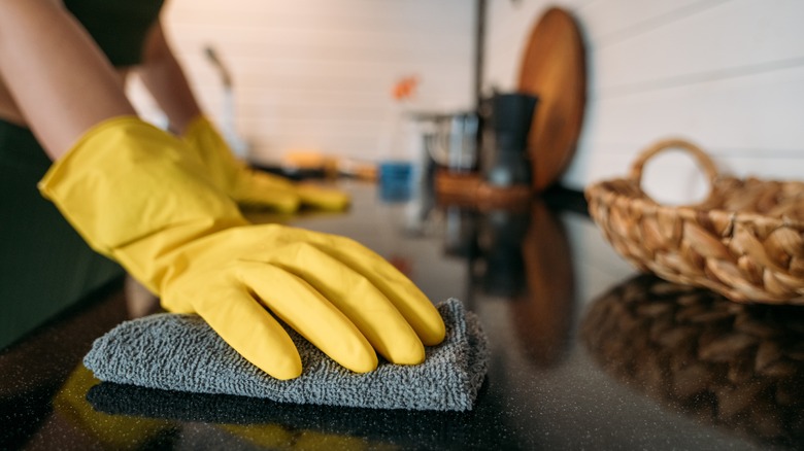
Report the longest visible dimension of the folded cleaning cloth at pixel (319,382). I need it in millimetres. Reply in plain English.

The longest side of the folded cleaning cloth at pixel (319,382) is approximately 202mm.

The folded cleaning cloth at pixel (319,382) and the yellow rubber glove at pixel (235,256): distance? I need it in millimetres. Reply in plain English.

The estimated distance from the yellow rubber glove at pixel (235,256) to the folded cleaning cloth at pixel (319,382) is 115mm.

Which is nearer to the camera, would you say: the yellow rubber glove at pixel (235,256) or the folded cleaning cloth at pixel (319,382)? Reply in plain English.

In the comparison between the yellow rubber glove at pixel (235,256) and the folded cleaning cloth at pixel (319,382), the closer to the camera is the folded cleaning cloth.

